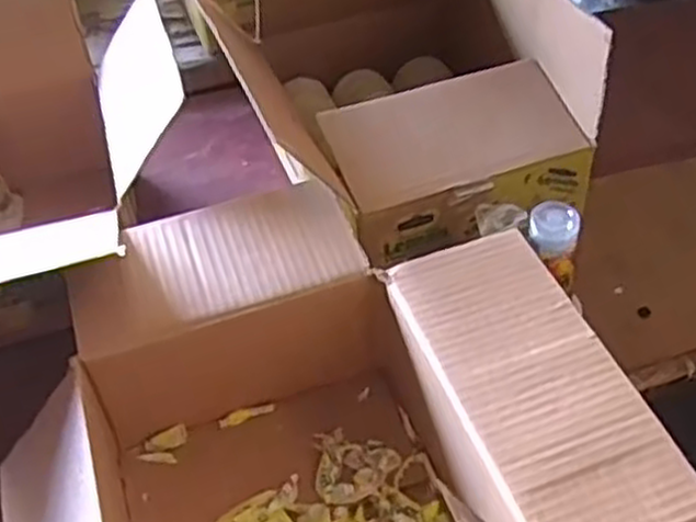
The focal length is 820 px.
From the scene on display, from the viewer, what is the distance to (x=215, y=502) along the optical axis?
651 millimetres

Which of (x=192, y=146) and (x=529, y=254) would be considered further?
(x=192, y=146)

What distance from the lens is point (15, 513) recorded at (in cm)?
59.6

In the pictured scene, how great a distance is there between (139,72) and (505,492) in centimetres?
50.8

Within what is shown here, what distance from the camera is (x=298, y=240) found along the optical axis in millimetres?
668

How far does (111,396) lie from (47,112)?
40.6 centimetres

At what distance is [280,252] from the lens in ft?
2.171

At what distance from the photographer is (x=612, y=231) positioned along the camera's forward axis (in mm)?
840

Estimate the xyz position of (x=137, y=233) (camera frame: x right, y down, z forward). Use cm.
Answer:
(-17.4, -2.3, 68.3)

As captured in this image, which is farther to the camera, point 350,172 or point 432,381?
point 350,172

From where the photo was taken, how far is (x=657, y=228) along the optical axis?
0.845 meters

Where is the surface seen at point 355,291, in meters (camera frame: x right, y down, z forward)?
(0.006, 0.024, 0.654)

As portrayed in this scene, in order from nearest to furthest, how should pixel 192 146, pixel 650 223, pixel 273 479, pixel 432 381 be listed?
pixel 432 381, pixel 273 479, pixel 650 223, pixel 192 146

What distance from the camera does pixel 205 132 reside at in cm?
99.9

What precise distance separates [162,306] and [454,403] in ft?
0.806

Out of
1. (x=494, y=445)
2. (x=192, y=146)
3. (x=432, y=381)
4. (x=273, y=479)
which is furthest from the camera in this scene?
(x=192, y=146)

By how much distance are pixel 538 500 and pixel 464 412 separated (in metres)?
0.078

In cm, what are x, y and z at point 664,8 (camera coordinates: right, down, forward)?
(48.3, -38.5, 121.8)

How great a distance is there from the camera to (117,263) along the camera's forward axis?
655 mm

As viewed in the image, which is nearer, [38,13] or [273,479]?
[273,479]

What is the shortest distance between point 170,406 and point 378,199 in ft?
0.812

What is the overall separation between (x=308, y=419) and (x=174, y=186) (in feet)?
1.222

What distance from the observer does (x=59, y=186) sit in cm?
93.7
